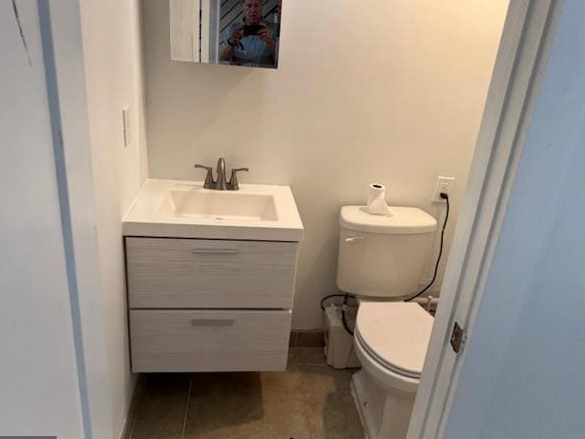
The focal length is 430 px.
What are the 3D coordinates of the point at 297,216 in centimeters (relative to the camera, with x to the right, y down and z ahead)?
(2, -1, 157)

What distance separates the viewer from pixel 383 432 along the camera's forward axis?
1593mm

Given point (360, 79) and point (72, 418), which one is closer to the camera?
point (72, 418)

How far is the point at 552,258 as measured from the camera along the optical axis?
2.07 ft

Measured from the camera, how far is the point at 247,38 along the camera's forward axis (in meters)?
1.55

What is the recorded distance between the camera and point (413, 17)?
1.71 meters

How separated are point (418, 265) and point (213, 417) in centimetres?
105

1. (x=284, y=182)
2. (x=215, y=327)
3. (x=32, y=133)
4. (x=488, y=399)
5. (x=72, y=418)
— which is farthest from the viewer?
(x=284, y=182)

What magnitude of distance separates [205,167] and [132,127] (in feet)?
1.18

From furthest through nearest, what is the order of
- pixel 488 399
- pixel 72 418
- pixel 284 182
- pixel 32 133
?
pixel 284 182 > pixel 488 399 > pixel 72 418 > pixel 32 133

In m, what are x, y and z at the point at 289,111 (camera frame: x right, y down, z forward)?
(-0.01, -0.45, 1.78)

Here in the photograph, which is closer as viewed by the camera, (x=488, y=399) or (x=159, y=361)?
(x=488, y=399)

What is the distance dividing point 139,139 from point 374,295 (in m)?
1.16

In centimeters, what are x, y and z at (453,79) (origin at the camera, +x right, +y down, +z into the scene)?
(68, -59, 181)

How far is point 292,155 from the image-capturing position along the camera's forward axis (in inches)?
72.8

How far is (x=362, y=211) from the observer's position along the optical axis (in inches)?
73.8

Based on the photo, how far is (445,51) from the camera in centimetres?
177

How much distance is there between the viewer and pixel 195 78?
1.70 m

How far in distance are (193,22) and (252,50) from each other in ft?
0.73

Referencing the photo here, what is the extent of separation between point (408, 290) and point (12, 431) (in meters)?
1.64

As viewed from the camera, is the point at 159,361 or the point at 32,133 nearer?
the point at 32,133

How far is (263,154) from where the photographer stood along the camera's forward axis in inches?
72.1

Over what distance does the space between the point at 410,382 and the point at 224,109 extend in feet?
4.07
